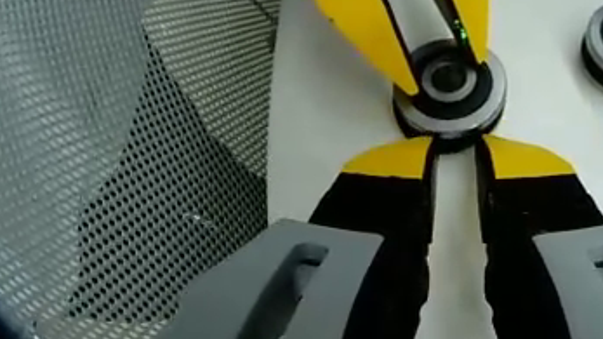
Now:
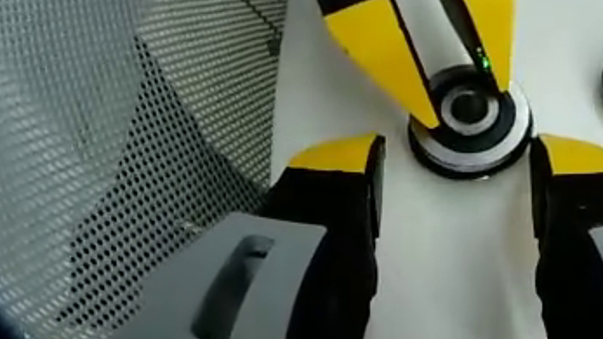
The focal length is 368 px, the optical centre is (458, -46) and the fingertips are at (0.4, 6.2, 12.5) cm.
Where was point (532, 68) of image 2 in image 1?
[512, 40]
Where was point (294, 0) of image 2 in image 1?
out of view
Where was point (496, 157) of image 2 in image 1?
[473, 124]
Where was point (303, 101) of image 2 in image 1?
[298, 86]
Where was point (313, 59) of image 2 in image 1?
[306, 44]
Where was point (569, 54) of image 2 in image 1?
[548, 27]
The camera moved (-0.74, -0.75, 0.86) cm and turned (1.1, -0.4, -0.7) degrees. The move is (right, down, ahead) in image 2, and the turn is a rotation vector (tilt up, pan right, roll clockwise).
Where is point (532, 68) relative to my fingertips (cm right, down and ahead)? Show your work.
Same point in image 1: (512, 40)
Lens distortion: too large to triangulate
Depth by eye ≈ 15.3 cm
Right of the camera ≈ 3.2 cm
Down from the camera ≈ 5.0 cm
From the fingertips = (right, down, depth) - fingertips = (3.2, 5.0, 15.3) - (0.4, 6.2, 12.5) = (2.8, -1.2, 2.8) cm
Between the fingers? no
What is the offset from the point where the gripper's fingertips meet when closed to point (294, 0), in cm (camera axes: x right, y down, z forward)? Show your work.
Same point in image 1: out of view, so can't triangulate
Depth by eye ≈ 19.1 cm
Right of the camera ≈ -9.2 cm
Down from the camera ≈ 2.6 cm
From the fingertips = (right, down, depth) - fingertips = (-9.2, 2.6, 19.1) - (0.4, 6.2, 12.5) = (-9.6, -3.6, 6.6) cm
Between the fingers? no
